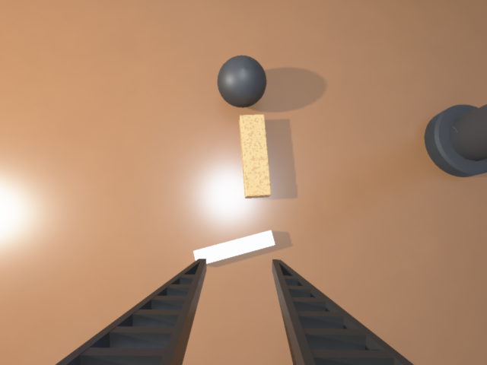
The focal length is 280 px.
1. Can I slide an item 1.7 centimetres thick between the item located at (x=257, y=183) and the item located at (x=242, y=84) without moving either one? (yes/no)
No.
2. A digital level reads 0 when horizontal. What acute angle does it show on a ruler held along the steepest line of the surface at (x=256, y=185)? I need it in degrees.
0
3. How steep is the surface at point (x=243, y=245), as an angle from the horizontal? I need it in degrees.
0
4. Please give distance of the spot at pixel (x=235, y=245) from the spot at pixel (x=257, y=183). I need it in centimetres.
7.2
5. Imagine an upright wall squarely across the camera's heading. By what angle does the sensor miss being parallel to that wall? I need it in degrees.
79
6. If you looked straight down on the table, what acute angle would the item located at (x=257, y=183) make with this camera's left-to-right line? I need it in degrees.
86
